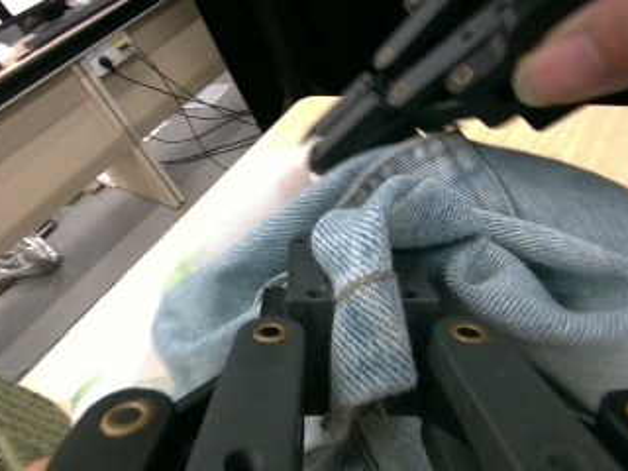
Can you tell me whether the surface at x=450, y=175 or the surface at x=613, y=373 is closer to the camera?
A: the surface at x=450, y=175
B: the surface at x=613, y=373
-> B
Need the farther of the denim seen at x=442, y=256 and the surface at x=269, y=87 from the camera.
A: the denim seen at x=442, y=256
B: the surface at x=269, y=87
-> B
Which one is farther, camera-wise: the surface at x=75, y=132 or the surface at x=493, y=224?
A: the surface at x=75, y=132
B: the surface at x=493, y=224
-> A
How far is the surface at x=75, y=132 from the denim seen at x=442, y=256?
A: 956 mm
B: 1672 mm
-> B
